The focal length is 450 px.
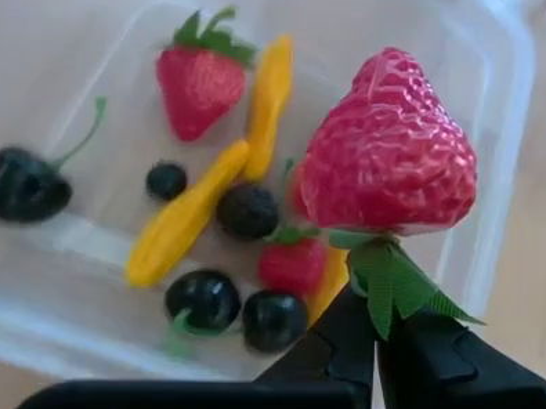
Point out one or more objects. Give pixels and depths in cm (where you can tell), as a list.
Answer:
- clear plastic tupperware box (503, 127)
- red toy strawberry (387, 145): 8.1 cm

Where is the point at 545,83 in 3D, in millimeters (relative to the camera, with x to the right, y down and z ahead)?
(172, -77, 263)

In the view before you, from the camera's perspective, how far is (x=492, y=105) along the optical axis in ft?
0.802

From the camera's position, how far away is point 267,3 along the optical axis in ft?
0.695

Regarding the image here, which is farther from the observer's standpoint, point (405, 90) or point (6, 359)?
point (6, 359)

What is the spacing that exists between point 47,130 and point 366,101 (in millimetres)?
128

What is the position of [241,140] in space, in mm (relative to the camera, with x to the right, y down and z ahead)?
(-12, -26, 188)

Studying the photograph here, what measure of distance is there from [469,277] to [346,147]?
0.519 feet

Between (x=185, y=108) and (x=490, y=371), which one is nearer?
(x=490, y=371)

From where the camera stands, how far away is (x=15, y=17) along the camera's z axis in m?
0.178

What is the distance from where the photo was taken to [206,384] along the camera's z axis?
37mm

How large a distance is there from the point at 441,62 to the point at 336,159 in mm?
185

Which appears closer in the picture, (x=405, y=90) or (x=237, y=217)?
(x=405, y=90)

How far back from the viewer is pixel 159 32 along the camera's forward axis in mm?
193

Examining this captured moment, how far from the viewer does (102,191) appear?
171 millimetres

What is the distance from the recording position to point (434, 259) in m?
0.208

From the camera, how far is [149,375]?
0.159m

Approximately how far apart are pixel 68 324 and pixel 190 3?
138mm
